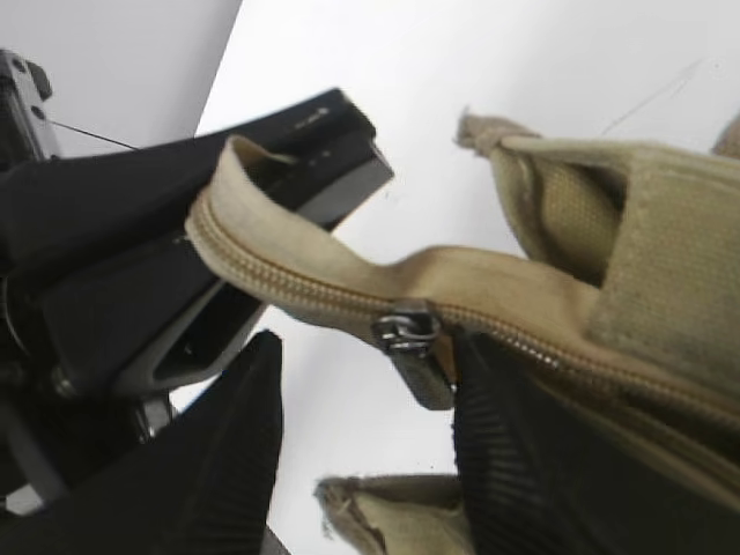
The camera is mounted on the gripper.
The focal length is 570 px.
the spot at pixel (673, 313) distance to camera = 0.101 meters
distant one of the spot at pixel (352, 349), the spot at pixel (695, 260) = the spot at pixel (352, 349)
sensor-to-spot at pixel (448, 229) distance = 0.357 meters
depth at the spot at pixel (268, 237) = 0.111 meters
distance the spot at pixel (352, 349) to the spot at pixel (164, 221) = 0.296 meters
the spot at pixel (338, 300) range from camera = 0.112 meters
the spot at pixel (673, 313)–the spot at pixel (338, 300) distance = 0.061 meters
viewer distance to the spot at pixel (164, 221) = 0.119 meters
